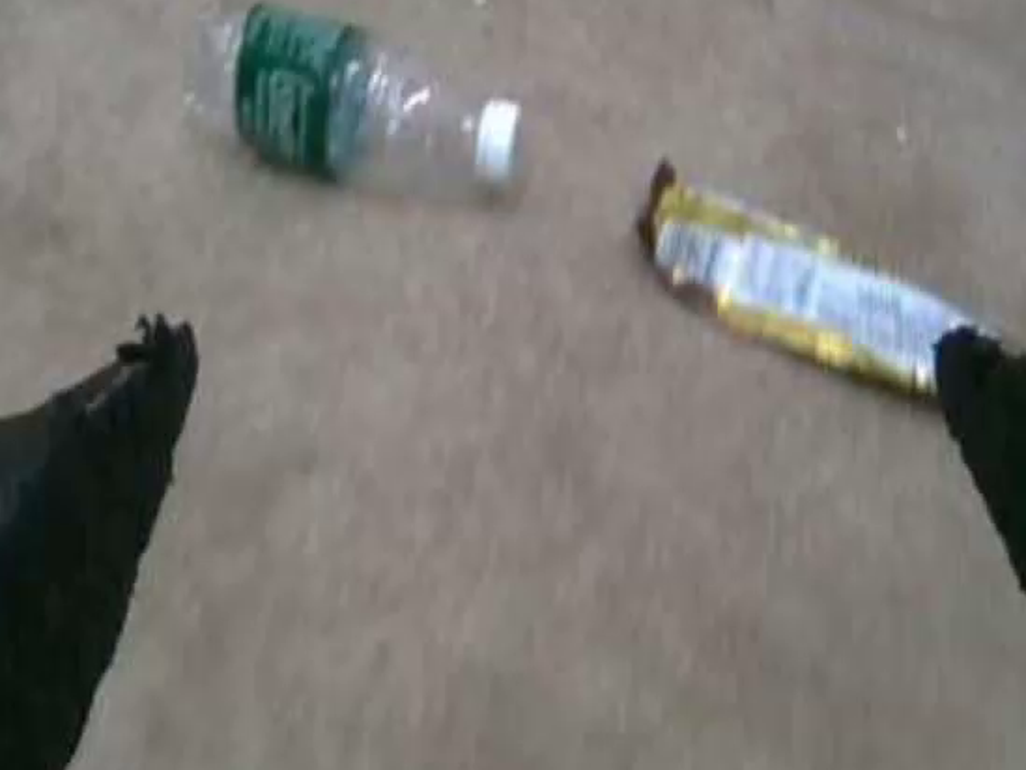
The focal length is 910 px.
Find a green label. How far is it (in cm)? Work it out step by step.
Pixel: (303, 85)
Edge pixels: (235, 78), (364, 104)
Size in the image = √((364 - 235)² + (104 - 78)²) = 132 px
Actual size ≈ 6.6 cm
Depth = focal length · actual size / size in the image = 910 · 6.6 / 132 = 45.5 cm
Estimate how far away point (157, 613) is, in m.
0.329
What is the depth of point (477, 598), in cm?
34.2
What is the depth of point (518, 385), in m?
0.409
